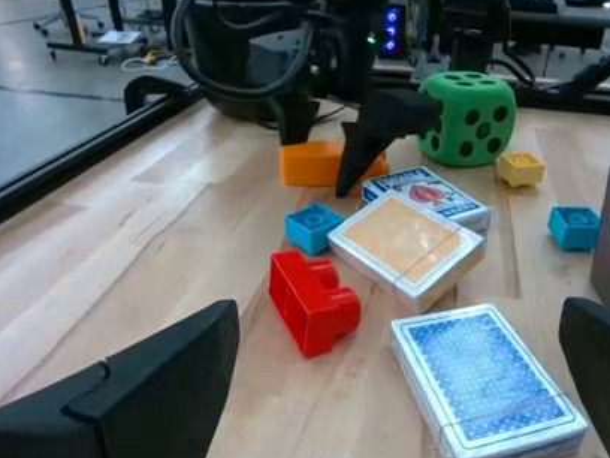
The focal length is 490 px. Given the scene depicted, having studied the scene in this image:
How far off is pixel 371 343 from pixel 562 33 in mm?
1028

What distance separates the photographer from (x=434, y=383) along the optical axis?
0.237 m

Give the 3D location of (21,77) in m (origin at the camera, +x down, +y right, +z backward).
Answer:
(-1.103, -2.042, -3.757)

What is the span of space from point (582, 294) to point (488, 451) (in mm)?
164

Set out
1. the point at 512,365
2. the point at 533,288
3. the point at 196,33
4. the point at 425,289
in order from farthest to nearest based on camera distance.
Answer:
the point at 196,33
the point at 533,288
the point at 425,289
the point at 512,365

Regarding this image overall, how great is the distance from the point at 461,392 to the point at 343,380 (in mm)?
66

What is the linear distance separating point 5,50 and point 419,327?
5.148 metres

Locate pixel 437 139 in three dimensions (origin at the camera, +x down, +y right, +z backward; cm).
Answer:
(-9.2, 13.7, -48.9)

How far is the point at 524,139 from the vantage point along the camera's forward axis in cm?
55.6

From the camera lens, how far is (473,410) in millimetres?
223

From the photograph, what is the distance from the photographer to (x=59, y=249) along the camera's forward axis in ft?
1.266

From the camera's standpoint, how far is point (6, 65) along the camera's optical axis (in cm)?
402.7

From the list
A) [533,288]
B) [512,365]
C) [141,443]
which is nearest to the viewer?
[141,443]

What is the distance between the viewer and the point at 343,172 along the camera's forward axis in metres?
0.431

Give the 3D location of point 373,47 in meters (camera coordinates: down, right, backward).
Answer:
(-0.148, 0.056, -0.392)

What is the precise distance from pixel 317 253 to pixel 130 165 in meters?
0.253

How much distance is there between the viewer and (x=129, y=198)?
1.491ft

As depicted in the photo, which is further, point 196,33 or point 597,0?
point 597,0

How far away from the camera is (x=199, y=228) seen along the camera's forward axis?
0.406m

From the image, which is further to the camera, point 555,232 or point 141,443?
point 555,232

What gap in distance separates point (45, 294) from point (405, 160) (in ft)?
1.141

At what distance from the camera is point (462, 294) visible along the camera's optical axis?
12.74 inches

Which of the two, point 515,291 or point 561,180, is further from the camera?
point 561,180
